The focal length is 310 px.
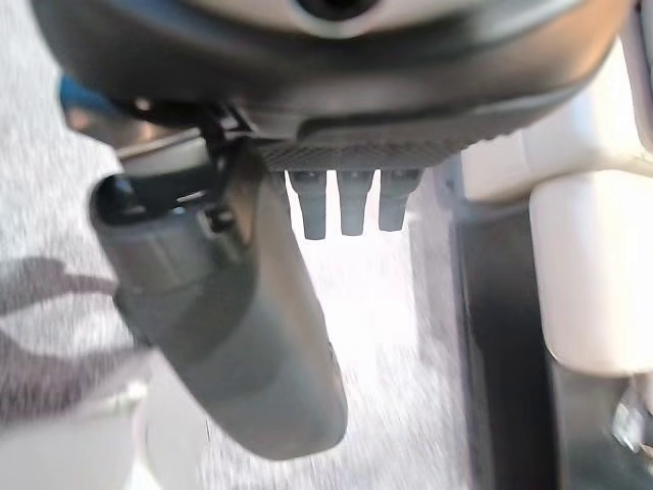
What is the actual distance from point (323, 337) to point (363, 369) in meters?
0.548

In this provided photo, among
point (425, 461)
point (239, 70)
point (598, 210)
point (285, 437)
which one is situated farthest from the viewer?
point (425, 461)

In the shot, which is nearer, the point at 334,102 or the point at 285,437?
the point at 334,102

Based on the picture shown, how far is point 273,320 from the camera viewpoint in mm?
65

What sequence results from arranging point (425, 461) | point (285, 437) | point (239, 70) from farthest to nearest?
point (425, 461) → point (285, 437) → point (239, 70)

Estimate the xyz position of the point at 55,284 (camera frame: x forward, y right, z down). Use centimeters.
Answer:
(44.9, -39.4, 4.4)

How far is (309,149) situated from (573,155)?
0.531m

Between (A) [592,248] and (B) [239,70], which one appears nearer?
(B) [239,70]

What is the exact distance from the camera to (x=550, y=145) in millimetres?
465

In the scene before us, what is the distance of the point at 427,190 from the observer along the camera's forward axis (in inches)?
29.95

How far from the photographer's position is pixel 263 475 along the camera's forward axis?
487mm

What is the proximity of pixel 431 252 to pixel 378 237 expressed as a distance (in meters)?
0.151

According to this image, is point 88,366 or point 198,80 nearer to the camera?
point 198,80

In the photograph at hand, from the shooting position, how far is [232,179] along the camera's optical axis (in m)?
0.054

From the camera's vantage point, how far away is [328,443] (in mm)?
94

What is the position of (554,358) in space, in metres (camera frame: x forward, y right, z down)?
(0.490, 0.370, 0.168)

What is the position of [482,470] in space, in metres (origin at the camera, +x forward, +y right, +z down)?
(0.647, 0.336, 0.460)

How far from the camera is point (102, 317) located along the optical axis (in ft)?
1.516

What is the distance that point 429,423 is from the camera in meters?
0.623

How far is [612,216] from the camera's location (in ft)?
1.338

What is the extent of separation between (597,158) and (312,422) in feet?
1.753

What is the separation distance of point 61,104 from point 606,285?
22.41 inches

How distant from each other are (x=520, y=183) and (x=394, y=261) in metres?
0.273
